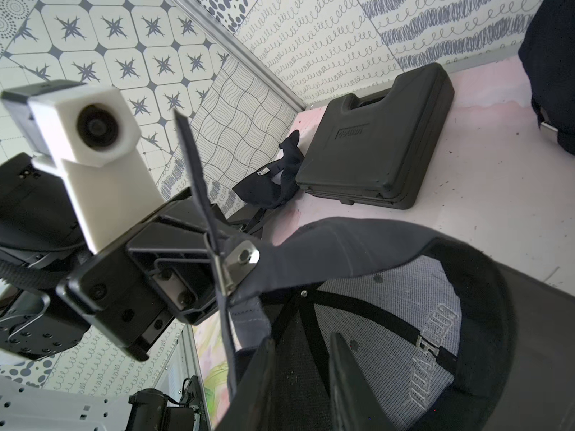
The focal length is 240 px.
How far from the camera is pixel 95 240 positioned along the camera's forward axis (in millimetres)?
146

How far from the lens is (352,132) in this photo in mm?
394

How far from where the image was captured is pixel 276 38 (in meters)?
0.579

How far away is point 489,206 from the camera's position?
0.822ft

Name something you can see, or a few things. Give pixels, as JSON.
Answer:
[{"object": "buckle", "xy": [242, 257]}]

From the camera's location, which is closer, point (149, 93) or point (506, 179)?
point (506, 179)

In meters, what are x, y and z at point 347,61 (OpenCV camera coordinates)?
(0.133, -0.315, 0.517)

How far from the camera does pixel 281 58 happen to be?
63.9 cm

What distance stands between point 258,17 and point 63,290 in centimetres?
61.9

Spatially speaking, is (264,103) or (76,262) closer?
(76,262)

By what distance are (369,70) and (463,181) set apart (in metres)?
0.337

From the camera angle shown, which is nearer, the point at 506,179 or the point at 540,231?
the point at 540,231

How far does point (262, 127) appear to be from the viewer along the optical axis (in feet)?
2.537

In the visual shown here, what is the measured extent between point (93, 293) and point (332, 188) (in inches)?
12.88

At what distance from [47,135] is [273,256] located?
11.7 cm

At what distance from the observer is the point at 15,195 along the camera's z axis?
0.543 feet

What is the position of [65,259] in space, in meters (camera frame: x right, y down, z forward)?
(-0.166, 0.030, 0.190)

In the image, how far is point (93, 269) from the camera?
0.416 feet
